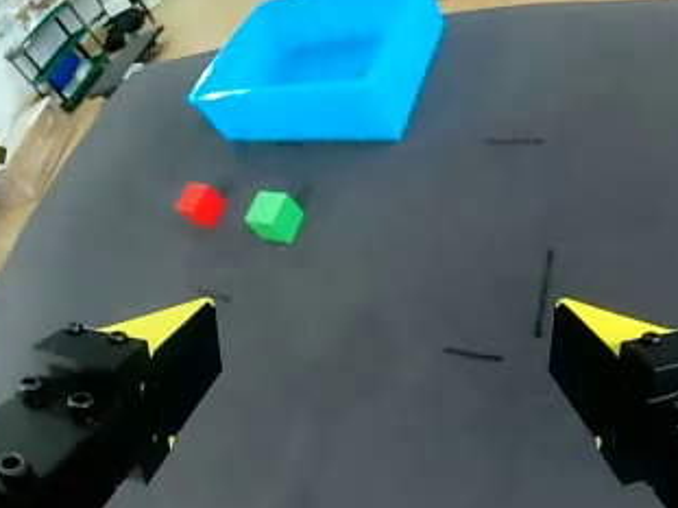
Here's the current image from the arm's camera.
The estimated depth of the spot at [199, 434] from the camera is 331 millimeters.
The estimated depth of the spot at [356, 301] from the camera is 326 millimeters.
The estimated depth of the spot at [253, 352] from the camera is 346 millimeters.
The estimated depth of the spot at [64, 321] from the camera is 487 millimeters.
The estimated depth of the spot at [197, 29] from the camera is 2648 millimeters.
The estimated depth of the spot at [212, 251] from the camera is 424 millimeters.
